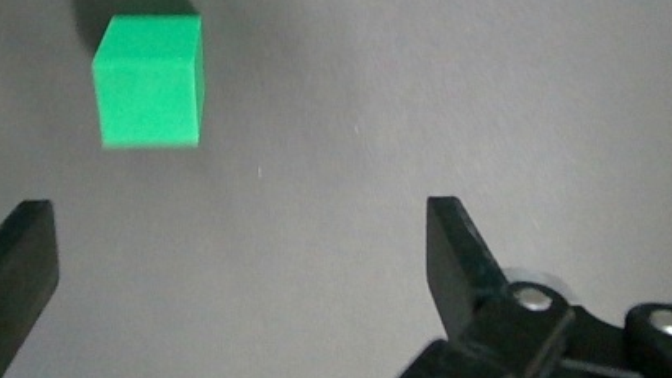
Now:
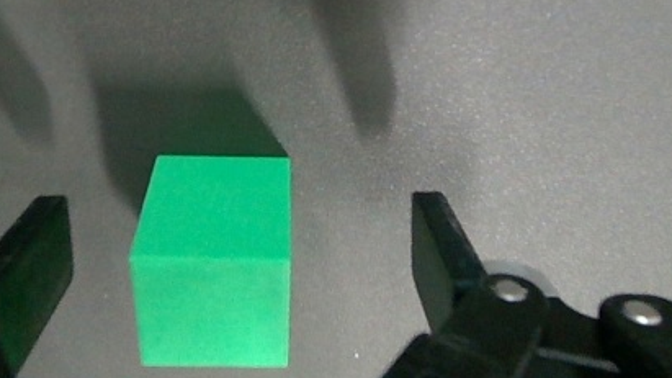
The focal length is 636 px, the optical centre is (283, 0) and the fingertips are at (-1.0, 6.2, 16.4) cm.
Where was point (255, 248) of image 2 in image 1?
[174, 55]
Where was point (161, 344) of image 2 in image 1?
[115, 128]
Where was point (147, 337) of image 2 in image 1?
[106, 122]
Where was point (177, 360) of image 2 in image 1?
[126, 139]
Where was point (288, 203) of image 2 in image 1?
[198, 39]
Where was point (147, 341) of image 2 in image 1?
[106, 124]
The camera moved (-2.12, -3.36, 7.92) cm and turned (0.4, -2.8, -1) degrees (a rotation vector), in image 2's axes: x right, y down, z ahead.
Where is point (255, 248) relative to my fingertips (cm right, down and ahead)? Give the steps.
In image 1: (174, 55)
Lens distortion: small
Corrected for the turn = (174, 55) rotated by (-0.4, 2.8, 1) degrees = (205, 57)
Shift in y = 57 - 248 = -191 px
Pixels from centre = 57 - 0 = 57 px
Depth = (focal length * move down - pixels from centre * move ahead) / shift = (636 * (-3.36) - 57 * 7.92) / (-191) = (-2136.96 - 451.44) / (-191) = -2588.4 / (-191) = 13.6 cm
Right of the camera = (x - centre x) * depth / focal length = (255 - 283) * 13.6 / 636 = -0.6 cm
Down from the camera = (y - centre y) * depth / focal length = (248 - 0) * 13.6 / 636 = 5.3 cm
Offset = (right, down, depth) - fingertips = (-0.6, 5.3, 13.6) - (-1.0, 6.2, 16.4) = (0.4, -0.9, -2.8) cm
Is that point where the fingertips would close? maybe
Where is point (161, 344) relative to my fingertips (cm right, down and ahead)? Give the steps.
In image 1: (115, 128)
Lens distortion: small
Corrected for the turn = (115, 128) rotated by (-0.4, 2.8, 1) degrees = (145, 128)
Shift in y = 128 - 344 = -216 px
Pixels from centre = 128 - 0 = 128 px
Depth = (focal length * move down - pixels from centre * move ahead) / shift = (636 * (-3.36) - 128 * 7.92) / (-216) = (-2136.96 - 1013.76) / (-216) = -3150.72 / (-216) = 14.6 cm
Right of the camera = (x - centre x) * depth / focal length = (161 - 283) * 14.6 / 636 = -2.8 cm
Down from the camera = (y - centre y) * depth / focal length = (344 - 0) * 14.6 / 636 = 7.9 cm
Offset = (right, down, depth) - fingertips = (-2.8, 7.9, 14.6) - (-1.0, 6.2, 16.4) = (-1.8, 1.7, -1.8) cm
Is that point where the fingertips would close? maybe
